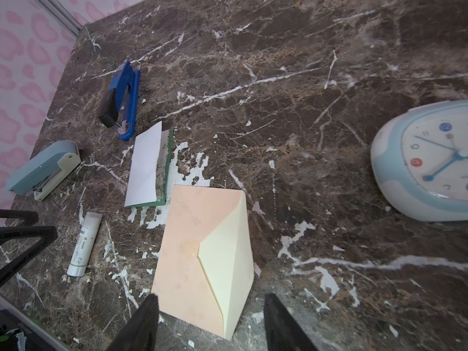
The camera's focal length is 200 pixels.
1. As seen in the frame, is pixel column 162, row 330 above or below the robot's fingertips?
Below
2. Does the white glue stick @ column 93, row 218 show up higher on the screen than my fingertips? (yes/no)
Yes
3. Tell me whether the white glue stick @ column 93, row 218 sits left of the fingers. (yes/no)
Yes
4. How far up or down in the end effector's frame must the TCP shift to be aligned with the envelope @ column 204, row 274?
0.13 m down
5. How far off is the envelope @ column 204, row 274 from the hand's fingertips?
0.17 m
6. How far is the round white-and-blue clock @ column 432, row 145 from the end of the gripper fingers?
0.22 m
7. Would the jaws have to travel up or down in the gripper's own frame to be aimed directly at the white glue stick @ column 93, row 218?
Down
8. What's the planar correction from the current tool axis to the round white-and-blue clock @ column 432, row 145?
0.19 m right, then 0.03 m up
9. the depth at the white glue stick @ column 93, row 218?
0.34 m
